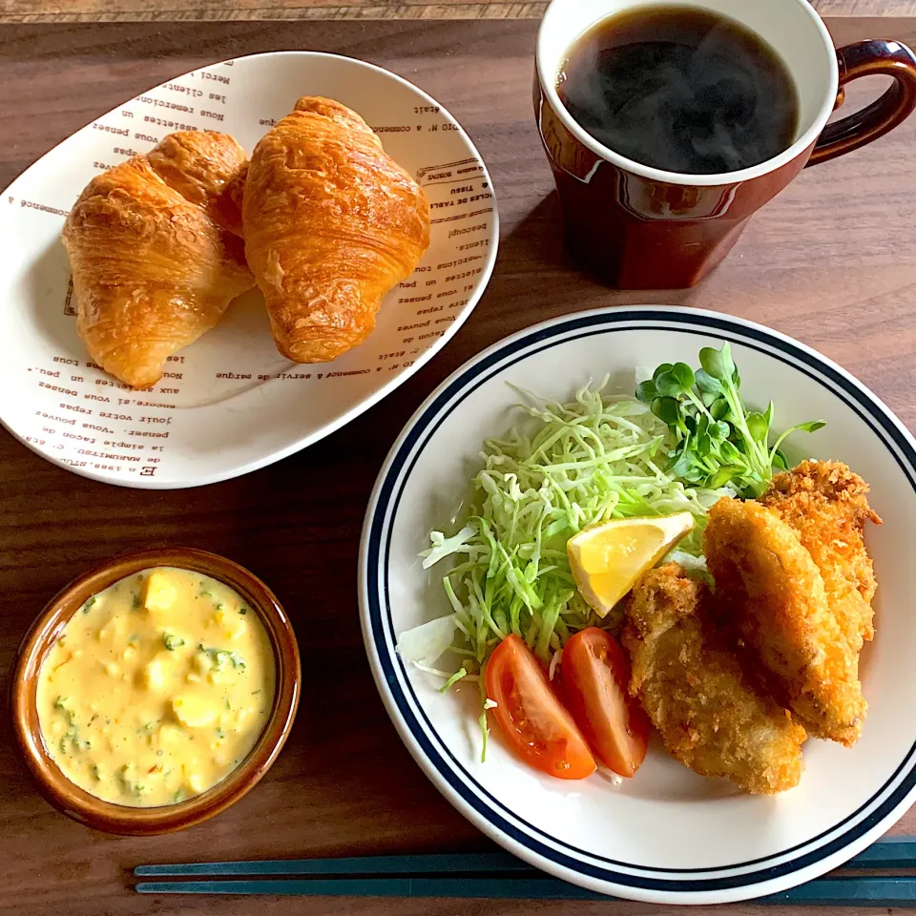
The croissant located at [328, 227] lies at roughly 50.4 cm from the camera.
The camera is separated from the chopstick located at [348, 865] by 47.4 cm.
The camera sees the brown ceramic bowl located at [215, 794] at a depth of 45.4 cm.
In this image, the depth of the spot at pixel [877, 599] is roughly 49.3 cm.
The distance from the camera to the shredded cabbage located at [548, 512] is 50.6 cm.
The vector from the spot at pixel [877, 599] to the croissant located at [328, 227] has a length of 24.8 cm.
